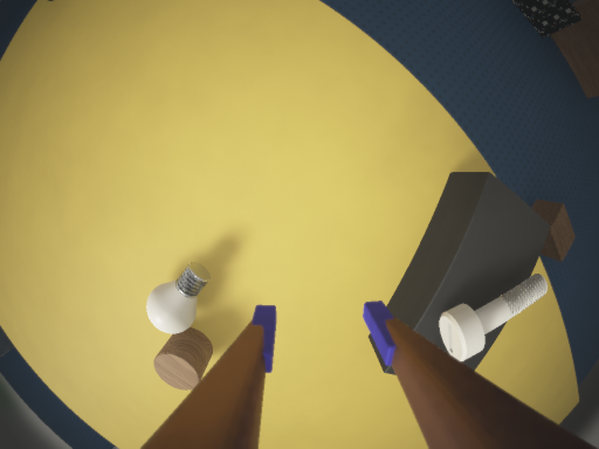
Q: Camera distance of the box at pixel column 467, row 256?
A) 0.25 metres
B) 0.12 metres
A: B
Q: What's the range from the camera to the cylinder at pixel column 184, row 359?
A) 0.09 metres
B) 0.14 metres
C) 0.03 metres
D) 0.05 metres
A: B
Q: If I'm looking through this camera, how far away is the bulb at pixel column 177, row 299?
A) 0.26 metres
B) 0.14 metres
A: B
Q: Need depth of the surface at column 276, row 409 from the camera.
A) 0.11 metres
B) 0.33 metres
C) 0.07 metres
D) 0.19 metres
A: D
